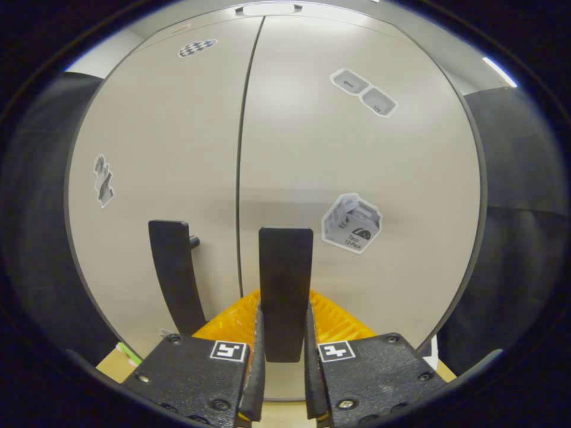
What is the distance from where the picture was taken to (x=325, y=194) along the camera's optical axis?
0.13m

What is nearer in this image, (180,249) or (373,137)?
(180,249)

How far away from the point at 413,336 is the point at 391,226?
7.76 inches

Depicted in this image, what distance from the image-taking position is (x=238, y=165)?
0.13m

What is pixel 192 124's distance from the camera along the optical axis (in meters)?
0.12

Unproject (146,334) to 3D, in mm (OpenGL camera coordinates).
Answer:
(-189, -184, -155)

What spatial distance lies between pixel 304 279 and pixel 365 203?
0.08 metres

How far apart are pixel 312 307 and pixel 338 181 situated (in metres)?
0.10

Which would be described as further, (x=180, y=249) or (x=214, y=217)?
(x=214, y=217)

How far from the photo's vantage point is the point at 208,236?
0.14m

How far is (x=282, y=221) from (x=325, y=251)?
4.1 cm

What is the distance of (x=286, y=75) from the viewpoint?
0.400 ft

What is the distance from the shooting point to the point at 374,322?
0.15 meters

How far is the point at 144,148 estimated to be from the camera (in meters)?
0.12

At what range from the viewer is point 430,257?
142mm

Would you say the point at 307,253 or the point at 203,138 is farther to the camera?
the point at 203,138

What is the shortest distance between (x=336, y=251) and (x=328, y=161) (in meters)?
0.08

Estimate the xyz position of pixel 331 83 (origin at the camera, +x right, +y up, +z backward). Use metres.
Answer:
(0.040, 0.126, -0.123)

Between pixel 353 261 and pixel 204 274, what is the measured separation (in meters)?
0.12

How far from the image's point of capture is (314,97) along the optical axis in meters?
0.12

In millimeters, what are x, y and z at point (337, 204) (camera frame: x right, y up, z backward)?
(38, 8, -135)
